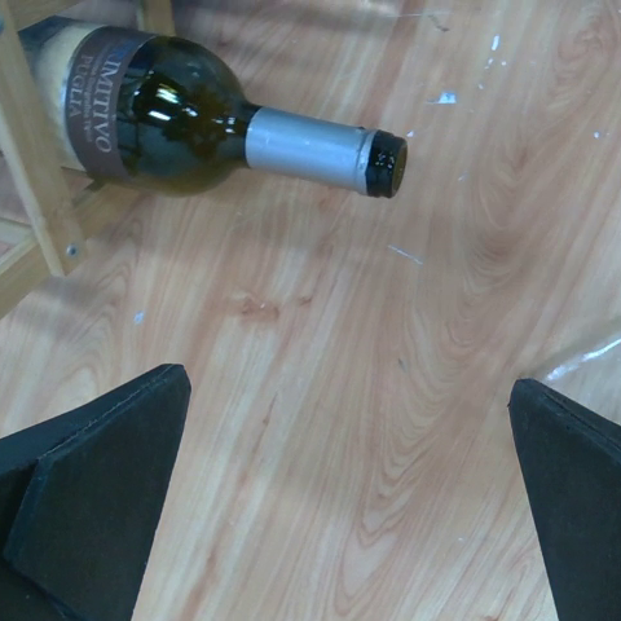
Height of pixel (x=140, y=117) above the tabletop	4.3 inches
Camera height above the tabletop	12.7 inches
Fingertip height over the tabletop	7.0 inches
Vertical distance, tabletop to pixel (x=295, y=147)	3.6 inches
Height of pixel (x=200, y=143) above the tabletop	3.8 inches
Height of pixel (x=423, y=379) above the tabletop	0.0 inches
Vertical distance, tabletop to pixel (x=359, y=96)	0.0 inches
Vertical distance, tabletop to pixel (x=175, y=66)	4.2 inches
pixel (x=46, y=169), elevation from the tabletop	4.5 inches
